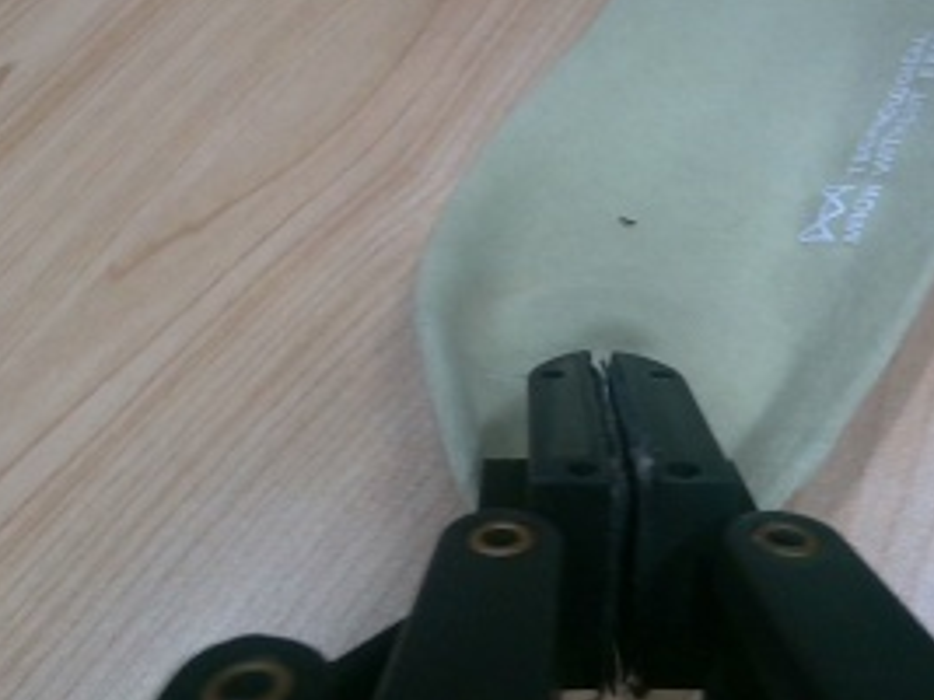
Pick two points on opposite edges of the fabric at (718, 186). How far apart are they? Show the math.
Actual span ≈ 7.5 cm
Edges: (547, 83), (915, 306)
Span in the image = √((915 - 547)² + (306 - 83)²) = 430 px
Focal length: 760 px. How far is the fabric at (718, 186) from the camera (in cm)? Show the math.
Depth = focal length · actual span / span in the image = 760 · 7.5 / 430 = 13.3 cm
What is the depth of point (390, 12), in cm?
15.5
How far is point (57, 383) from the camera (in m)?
0.13
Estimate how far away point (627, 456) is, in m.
0.08
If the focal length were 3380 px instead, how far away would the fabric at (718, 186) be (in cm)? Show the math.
Depth = focal length · actual span / span in the image = 3380 · 7.5 / 430 = 59.0 cm
